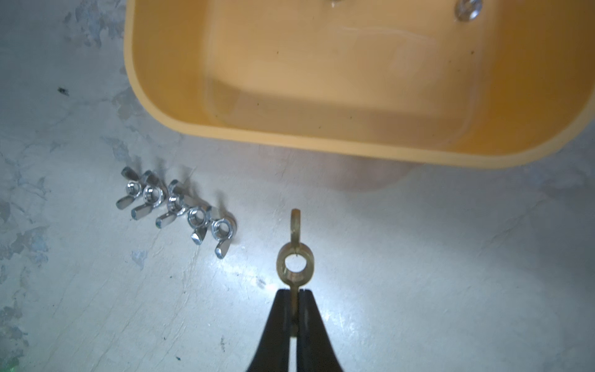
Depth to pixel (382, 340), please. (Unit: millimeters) I'd estimate 171 mm.
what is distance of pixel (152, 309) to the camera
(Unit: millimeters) It's about 195 mm away.
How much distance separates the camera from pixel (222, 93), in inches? Its depth is about 7.2 in.
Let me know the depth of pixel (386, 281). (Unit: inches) It's about 6.7 in away.
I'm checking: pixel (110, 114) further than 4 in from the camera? Yes
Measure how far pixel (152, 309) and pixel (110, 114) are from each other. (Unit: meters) My estimate is 0.178 m.
